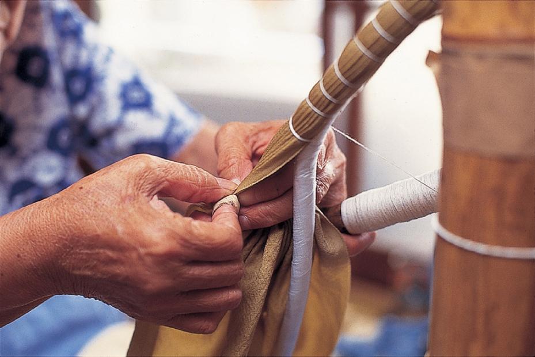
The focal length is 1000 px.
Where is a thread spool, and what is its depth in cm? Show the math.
Position in the image: (389, 204)
Endpoints: (334, 221), (437, 187)
Size in the image = √((437 - 334)² + (221 - 187)²) = 108 px
Actual size ≈ 8.5 cm
Distance = focal length · actual size / size in the image = 1000 · 8.5 / 108 = 78.7 cm
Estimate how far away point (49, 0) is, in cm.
113.8
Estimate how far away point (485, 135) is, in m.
0.58
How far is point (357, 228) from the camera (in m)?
0.82
